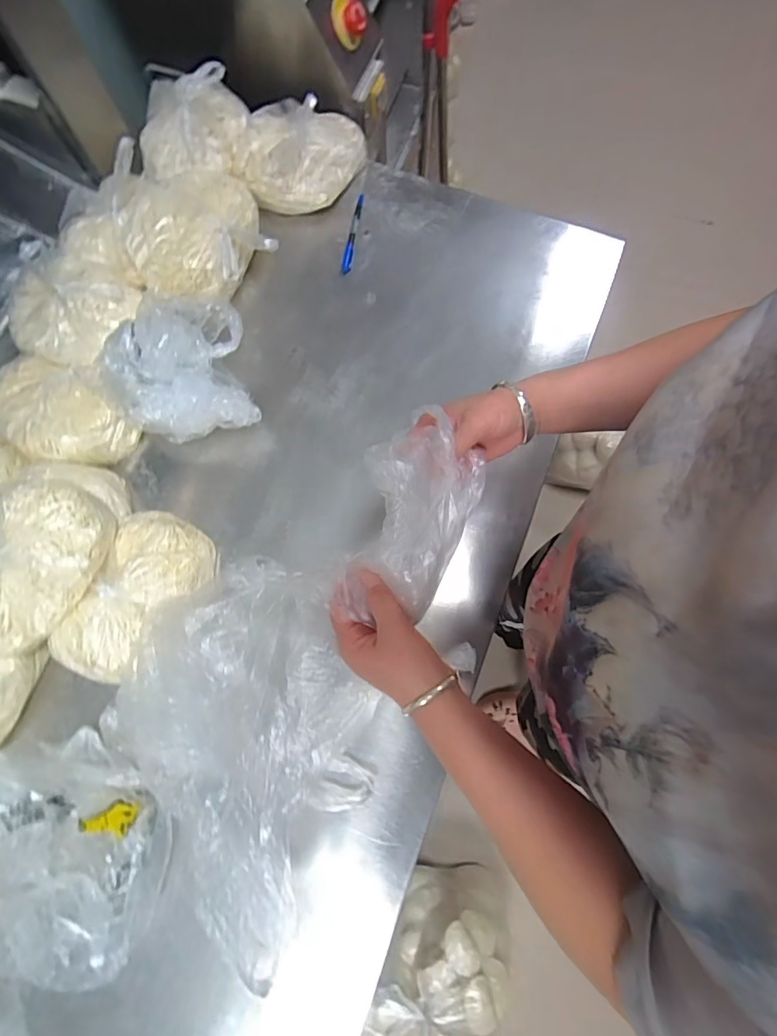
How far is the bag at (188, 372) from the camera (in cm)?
64.2
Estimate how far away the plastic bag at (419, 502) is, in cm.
38.2
